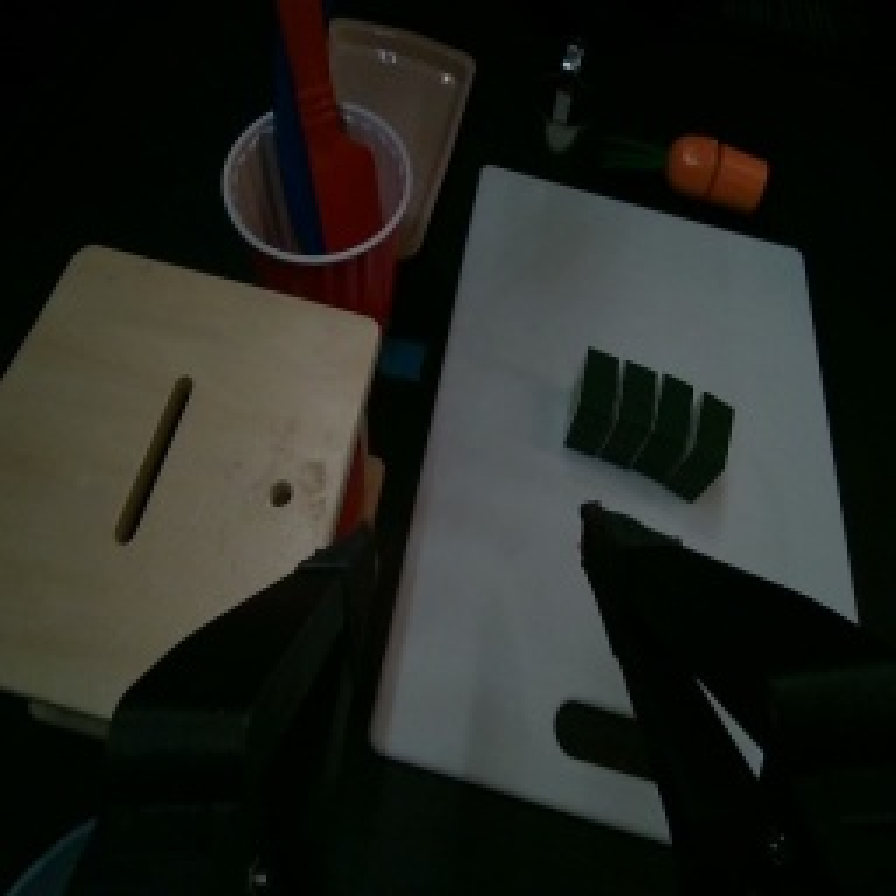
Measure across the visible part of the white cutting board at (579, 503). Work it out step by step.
True size ≈ 25.9 cm
Edge pixels: (425, 473), (844, 556)
Size in pixels = √((844 - 425)² + (556 - 473)²) = 427 px
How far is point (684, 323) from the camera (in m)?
0.389
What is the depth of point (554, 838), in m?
0.264
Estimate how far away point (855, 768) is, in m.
0.070
